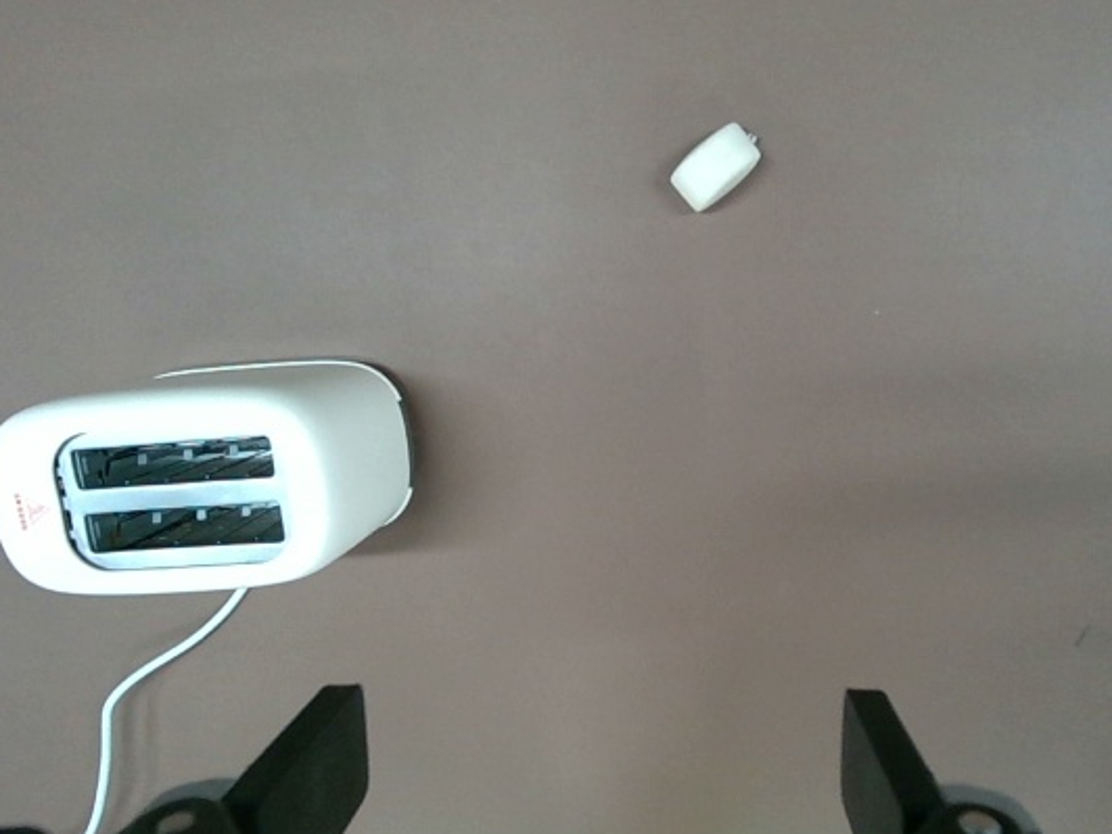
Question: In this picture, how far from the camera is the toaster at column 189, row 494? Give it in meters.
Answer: 0.531

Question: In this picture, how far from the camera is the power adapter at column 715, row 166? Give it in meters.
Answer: 0.571

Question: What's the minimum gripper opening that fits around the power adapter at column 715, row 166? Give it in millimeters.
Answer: 40

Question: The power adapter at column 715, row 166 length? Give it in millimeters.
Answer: 64

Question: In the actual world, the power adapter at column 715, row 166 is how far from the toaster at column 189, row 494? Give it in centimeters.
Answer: 42.1

